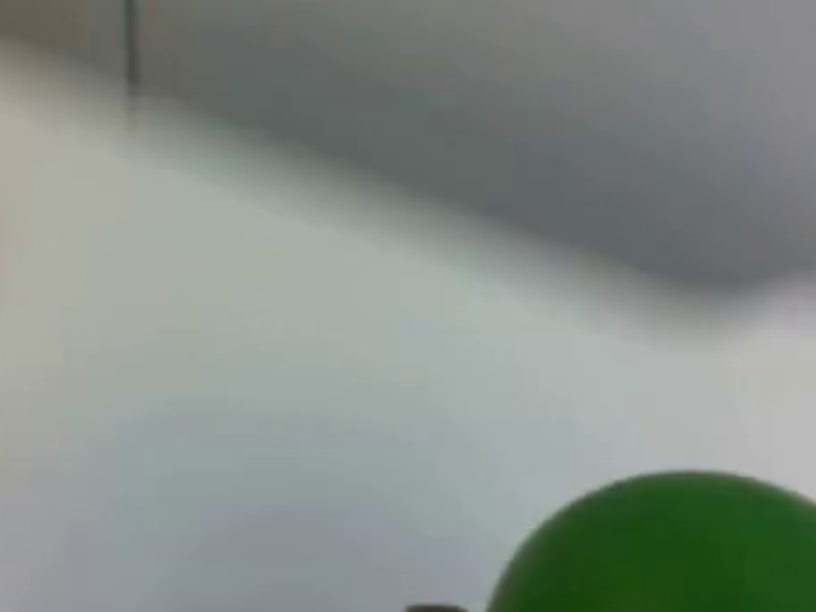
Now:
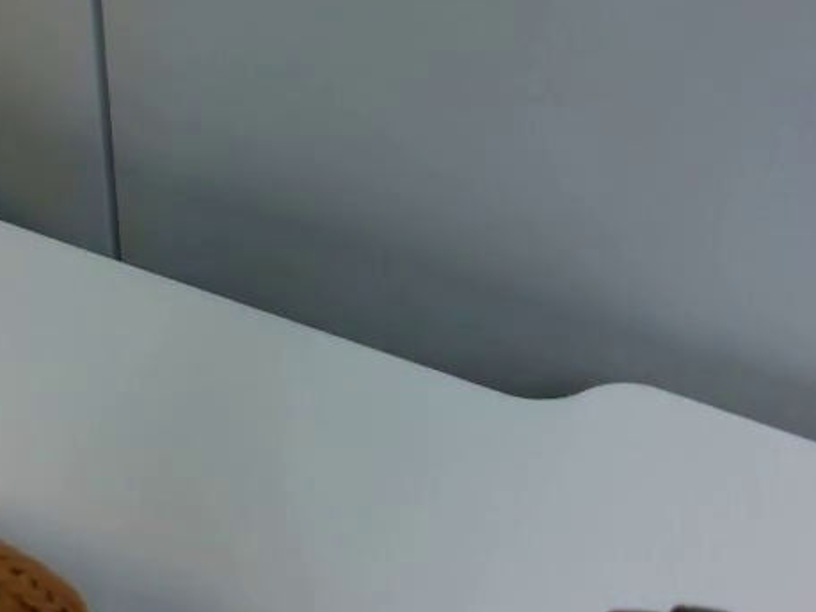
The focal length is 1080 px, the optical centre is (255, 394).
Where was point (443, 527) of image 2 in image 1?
[559, 498]
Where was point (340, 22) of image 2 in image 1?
out of view
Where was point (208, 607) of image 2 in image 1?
[231, 587]
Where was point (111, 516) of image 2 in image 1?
[101, 465]
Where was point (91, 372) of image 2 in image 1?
[86, 292]
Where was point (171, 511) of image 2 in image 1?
[184, 462]
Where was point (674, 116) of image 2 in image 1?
out of view
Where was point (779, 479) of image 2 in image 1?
out of view
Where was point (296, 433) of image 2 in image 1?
[354, 374]
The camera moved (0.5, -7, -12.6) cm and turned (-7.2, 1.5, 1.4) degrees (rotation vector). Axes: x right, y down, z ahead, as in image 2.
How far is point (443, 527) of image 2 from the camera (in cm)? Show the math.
Match in image 1: (559, 498)
Lens distortion: small
Corrected for the turn = (559, 498) rotated by (7.2, -1.5, -1.4) degrees = (528, 355)
Parallax in y = 355 − 527 = -172 px
Pixels from centre = 355 − 394 = -39 px
Depth = (focal length × move down − pixels from centre × move ahead) / parallax = (1080 × (-7) − (-39) × (-12.6)) / (-172) = (-7560 − 491.4) / (-172) = -8051.4 / (-172) = 46.8 cm
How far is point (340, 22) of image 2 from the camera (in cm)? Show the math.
Match in image 1: out of view, so can't triangulate
Depth ≈ 44.5 cm
